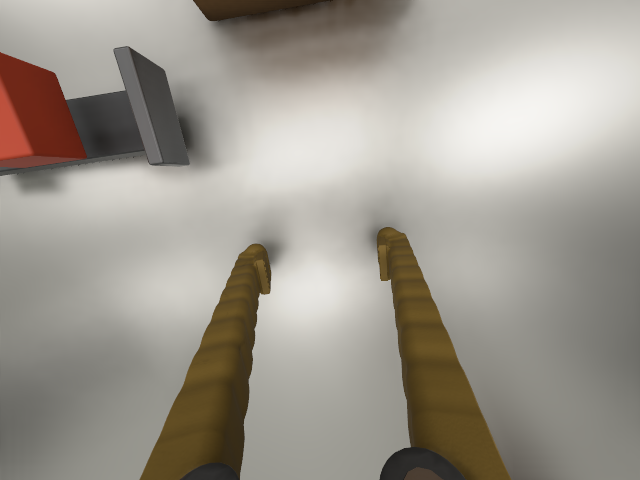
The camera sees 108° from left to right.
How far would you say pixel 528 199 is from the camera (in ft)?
0.765

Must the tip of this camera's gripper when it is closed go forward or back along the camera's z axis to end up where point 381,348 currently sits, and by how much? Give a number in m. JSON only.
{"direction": "forward", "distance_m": 0.051}

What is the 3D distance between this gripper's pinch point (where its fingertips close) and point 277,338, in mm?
126

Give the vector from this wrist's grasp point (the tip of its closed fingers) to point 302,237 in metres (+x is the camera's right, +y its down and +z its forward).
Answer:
(-0.021, -0.018, 0.014)

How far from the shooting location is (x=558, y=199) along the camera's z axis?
233 millimetres

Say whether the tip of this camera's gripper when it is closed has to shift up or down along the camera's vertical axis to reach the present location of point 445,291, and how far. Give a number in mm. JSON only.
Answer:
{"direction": "down", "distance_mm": 42}

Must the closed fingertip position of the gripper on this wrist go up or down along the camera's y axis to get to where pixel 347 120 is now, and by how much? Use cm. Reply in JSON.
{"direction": "up", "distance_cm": 12.6}

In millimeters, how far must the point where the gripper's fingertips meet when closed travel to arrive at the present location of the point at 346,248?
31

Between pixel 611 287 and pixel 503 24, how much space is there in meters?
0.293

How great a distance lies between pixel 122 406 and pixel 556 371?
0.562 m

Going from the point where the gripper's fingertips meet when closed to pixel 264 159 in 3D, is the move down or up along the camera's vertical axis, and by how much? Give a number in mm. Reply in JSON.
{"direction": "up", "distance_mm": 93}

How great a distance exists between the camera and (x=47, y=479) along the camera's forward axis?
359 millimetres

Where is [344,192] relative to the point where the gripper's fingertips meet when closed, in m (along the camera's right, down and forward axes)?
(0.022, -0.063, 0.001)

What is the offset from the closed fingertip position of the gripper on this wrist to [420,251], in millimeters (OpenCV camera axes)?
(104, -3, 16)

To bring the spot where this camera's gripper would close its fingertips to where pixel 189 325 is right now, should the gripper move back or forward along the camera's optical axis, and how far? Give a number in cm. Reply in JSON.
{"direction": "forward", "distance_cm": 4.6}

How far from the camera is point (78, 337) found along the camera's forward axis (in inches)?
11.26

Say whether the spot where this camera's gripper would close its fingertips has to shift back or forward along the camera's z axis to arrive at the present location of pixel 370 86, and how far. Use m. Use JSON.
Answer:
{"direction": "back", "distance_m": 0.025}

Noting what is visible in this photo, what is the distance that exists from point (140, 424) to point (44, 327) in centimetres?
17.7

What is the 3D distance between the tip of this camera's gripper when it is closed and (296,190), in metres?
0.070

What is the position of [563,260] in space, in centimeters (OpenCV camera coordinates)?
(26.0, 2.2, 25.0)
